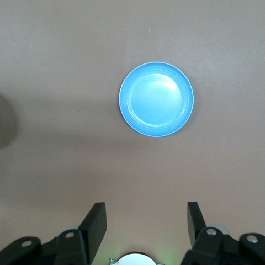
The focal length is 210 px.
Q: If I'm looking through this camera, how far away is the plate at 156,99? (Unit: cm) No need to be exact. Leave out the unit.
A: 58
Q: For the plate at 156,99, is its width over 8cm?
A: yep
